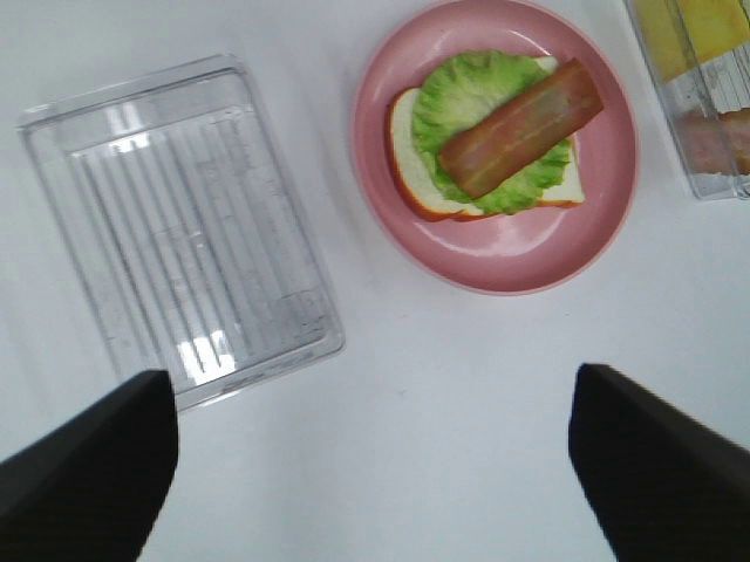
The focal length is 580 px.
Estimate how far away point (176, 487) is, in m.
0.379
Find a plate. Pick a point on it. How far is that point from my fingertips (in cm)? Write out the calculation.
Where the fingertips would meet: pixel (372, 407), depth: about 12.1 cm
Plate: pixel (530, 251), depth: about 42.6 cm
Ahead = object depth - fingertip depth = 42.6 - 12.1 = 30.5 cm
Right of the fingertips: about 11.6 cm
Down from the fingertips: about -3.5 cm
Straight-line distance = sqrt(ahead^2 + right^2 + down^2) = sqrt(30.5^2 + 11.6^2 + (-3.5)^2) = 32.8 cm
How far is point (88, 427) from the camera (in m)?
0.092
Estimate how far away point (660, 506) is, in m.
0.090
